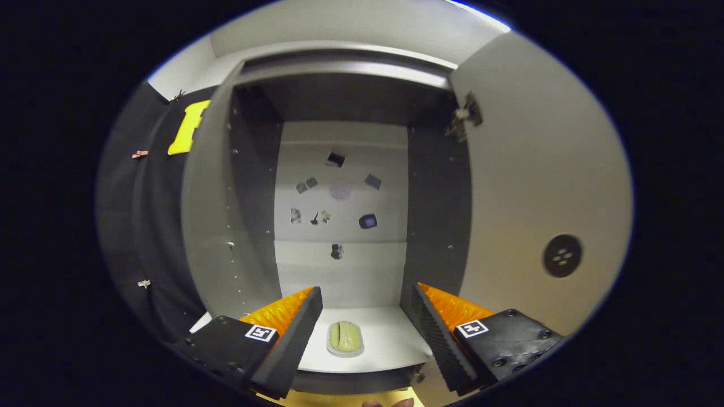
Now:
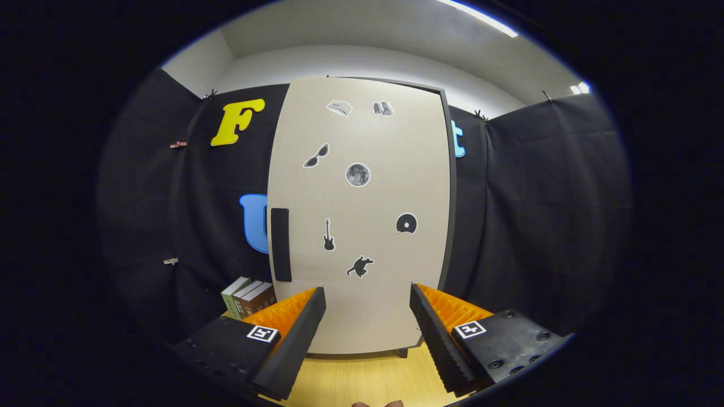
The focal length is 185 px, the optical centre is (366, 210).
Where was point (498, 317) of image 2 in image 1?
on the gripper
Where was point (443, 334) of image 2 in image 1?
on the gripper
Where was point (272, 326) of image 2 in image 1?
on the gripper
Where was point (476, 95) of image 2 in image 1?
hidden
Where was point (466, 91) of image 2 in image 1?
hidden
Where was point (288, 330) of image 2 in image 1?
on the gripper
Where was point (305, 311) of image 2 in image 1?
on the gripper
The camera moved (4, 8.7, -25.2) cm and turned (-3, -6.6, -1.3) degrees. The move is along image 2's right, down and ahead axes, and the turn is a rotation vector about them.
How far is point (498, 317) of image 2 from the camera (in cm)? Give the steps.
In image 1: it moves with the camera, so can't triangulate
Depth ~ 6.1 cm
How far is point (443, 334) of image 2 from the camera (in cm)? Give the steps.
In image 1: it moves with the camera, so can't triangulate
Depth ~ 6.8 cm
